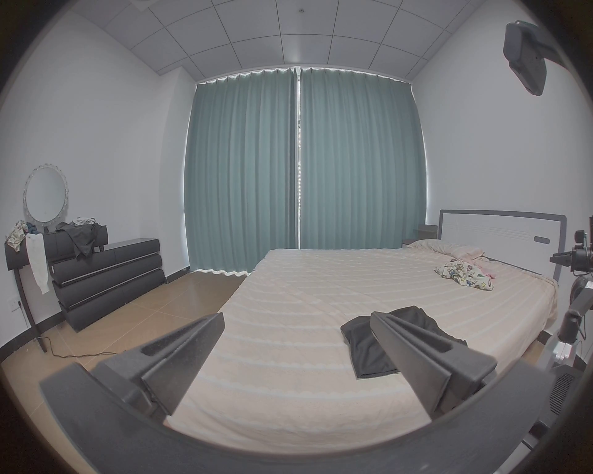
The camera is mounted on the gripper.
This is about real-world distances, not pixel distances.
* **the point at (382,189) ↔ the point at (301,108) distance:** 1.46 m
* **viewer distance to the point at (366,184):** 1.84 m
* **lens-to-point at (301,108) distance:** 1.69 m
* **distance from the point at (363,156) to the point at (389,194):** 0.59 m
